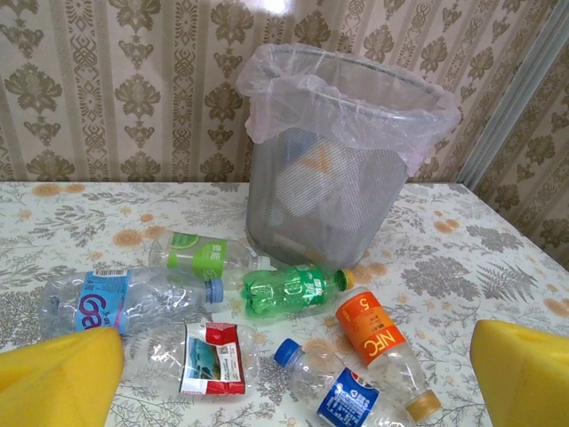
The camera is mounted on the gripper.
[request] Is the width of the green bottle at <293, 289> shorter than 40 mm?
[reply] nope
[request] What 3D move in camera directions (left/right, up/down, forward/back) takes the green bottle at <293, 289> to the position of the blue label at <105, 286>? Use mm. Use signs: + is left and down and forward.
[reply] (217, -14, -52)
